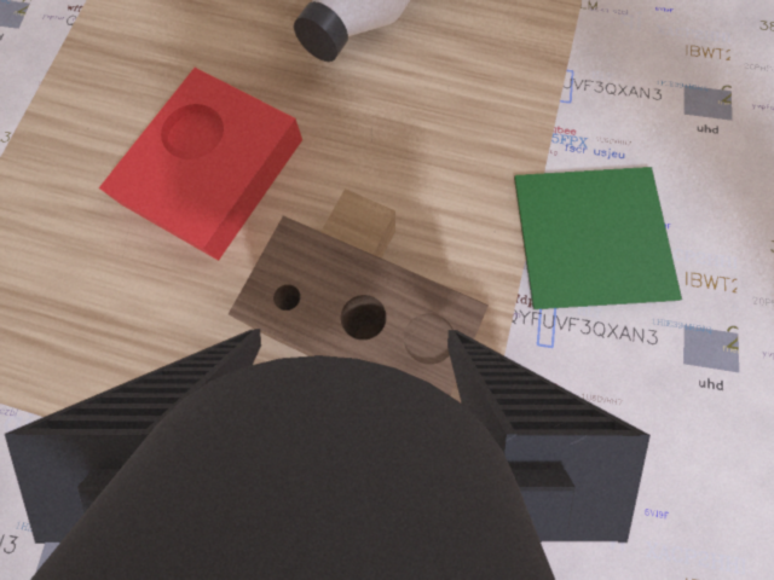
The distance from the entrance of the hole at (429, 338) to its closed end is 0.3 cm.
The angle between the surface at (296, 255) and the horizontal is 0°.
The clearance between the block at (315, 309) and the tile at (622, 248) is 4.1 cm.
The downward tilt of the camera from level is 76°.
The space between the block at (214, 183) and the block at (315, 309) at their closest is 4.8 cm.
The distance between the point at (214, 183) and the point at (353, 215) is 8.4 cm.
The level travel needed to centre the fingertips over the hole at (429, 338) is 3.0 cm.
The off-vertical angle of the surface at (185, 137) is 90°.
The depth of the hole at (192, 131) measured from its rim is 0.8 cm.
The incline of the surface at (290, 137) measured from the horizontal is 89°.
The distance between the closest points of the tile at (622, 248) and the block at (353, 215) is 7.6 cm.
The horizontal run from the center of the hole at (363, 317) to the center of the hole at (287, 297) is 3.4 cm.
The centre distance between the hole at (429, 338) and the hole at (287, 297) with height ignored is 6.3 cm.
